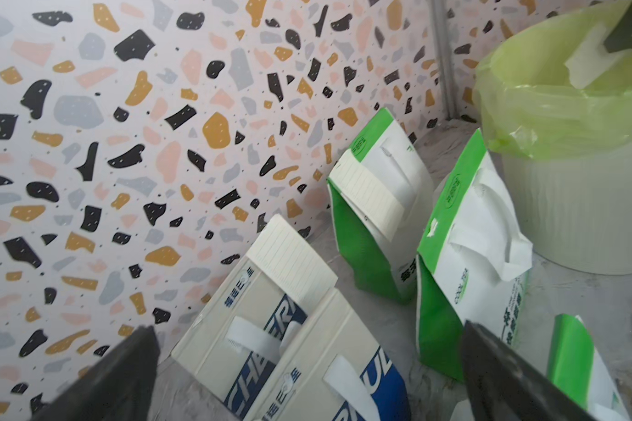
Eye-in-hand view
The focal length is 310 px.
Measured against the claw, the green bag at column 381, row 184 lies right.
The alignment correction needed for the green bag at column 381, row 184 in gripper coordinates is 11.6 centimeters right and 16.5 centimeters down.
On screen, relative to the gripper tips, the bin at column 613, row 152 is higher.
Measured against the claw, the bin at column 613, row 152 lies right.
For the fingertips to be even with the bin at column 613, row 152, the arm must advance 24.8 centimeters.
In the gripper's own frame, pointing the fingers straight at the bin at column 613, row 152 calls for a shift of 33.5 centimeters right and 5.2 centimeters down.
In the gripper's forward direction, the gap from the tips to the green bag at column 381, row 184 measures 37.5 centimeters.
